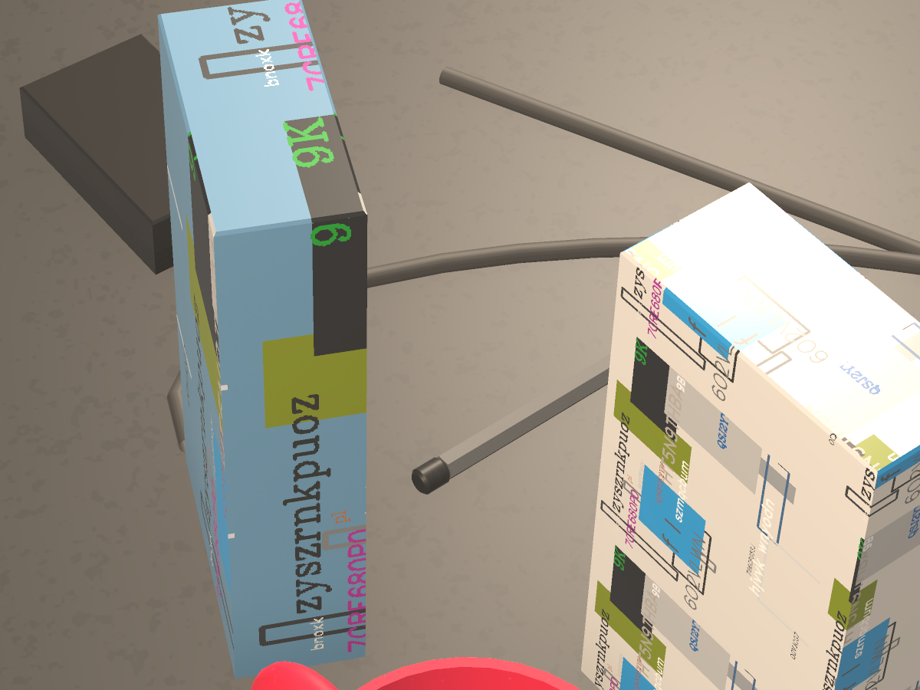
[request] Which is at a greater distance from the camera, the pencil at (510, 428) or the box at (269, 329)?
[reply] pencil
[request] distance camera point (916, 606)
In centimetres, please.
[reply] 69.7
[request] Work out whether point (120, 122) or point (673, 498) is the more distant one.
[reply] point (120, 122)
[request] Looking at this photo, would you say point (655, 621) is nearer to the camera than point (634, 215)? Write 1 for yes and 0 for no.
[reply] 1
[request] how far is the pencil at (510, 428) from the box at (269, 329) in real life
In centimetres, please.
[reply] 17.0
